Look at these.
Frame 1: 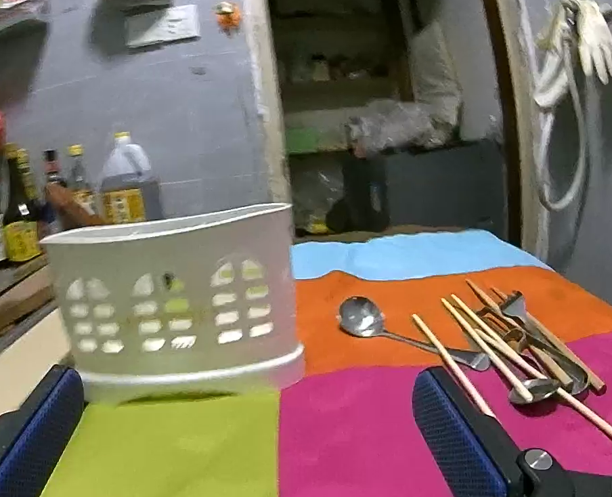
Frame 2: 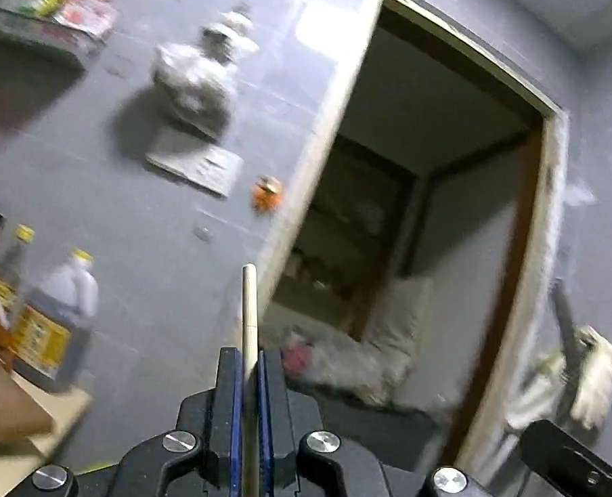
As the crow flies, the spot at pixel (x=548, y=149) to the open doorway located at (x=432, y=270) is 86 cm.
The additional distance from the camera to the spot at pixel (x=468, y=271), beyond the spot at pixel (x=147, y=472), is 153 cm.
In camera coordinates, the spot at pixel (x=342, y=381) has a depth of 135 cm.
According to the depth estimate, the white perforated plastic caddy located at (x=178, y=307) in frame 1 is 26 cm from the camera.
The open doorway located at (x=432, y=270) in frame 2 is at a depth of 188 cm.
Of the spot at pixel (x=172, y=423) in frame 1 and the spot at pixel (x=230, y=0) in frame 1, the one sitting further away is the spot at pixel (x=230, y=0) in frame 1.
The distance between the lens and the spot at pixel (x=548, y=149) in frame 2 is 115 cm.
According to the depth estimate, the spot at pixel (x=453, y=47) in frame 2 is 110 cm from the camera.
